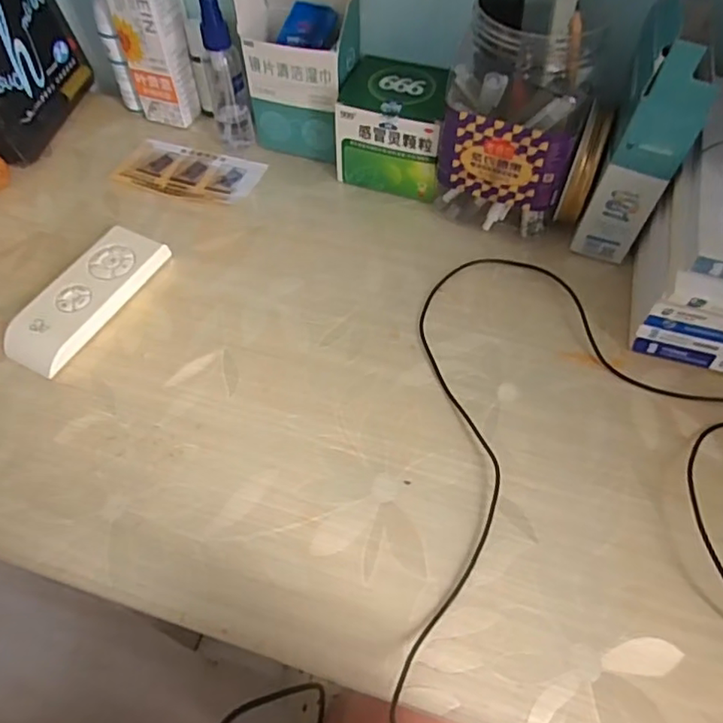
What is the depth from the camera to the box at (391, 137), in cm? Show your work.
Edges: (391, 59), (391, 194)
Physical span across the line of sight: about 11.3 cm
Apparent span = 194 - 59 = 135 px
Focal length: about 580 px
Depth = focal length * physical span / apparent span = 580 * 11.3 / 135 = 48.5 cm
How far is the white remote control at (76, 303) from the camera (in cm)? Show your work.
Edges: (141, 235), (16, 363)
Physical span across the line of sight: about 13.1 cm
Apparent span = sqrt((141 - 16)^2 + (363 - 235)^2) = 179 px
Depth = focal length * physical span / apparent span = 580 * 13.1 / 179 = 42.4 cm
